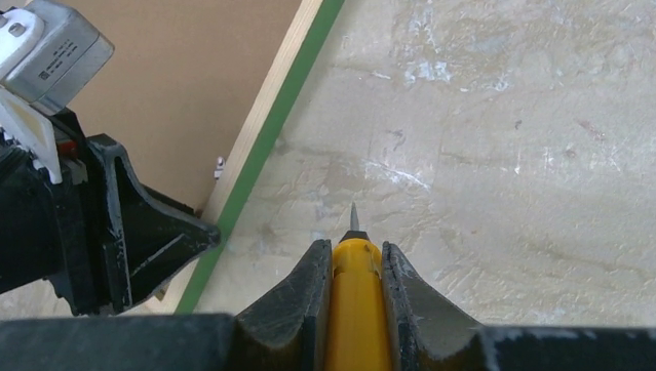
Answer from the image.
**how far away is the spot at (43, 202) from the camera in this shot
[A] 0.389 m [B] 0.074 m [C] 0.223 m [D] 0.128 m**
[C] 0.223 m

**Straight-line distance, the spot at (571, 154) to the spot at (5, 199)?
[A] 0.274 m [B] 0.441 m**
[A] 0.274 m

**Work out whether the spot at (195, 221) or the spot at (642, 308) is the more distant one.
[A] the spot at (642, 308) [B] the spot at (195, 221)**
[B] the spot at (195, 221)

